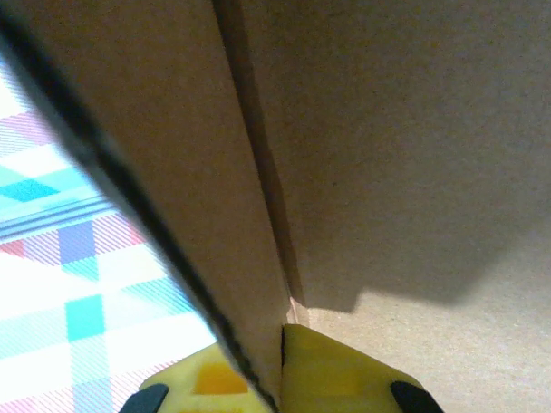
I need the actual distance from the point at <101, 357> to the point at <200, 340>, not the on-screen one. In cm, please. 22.3 cm.
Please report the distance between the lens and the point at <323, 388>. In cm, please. 6.2 cm.
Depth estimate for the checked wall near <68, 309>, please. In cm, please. 78.6 cm.
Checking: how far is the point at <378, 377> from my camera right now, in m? 0.065 m.
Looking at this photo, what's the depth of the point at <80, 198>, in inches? 31.9 in.
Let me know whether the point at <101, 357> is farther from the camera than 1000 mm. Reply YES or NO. NO.
